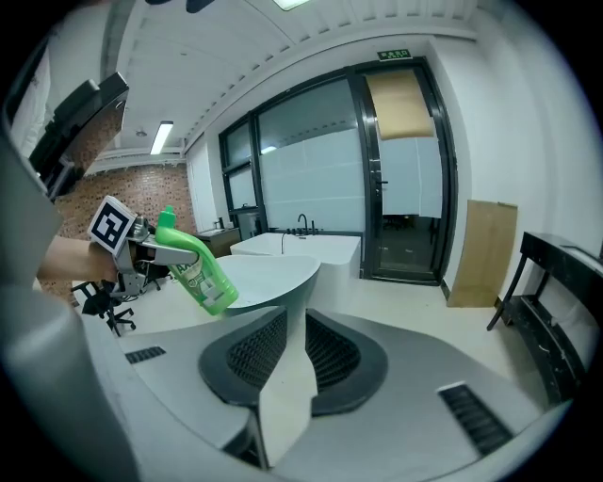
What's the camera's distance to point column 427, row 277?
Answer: About 4.2 feet.
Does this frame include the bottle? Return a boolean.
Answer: True
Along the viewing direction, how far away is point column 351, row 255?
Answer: Point column 351, row 255 sits about 3.6 feet away.
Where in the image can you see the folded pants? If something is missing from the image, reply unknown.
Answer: unknown
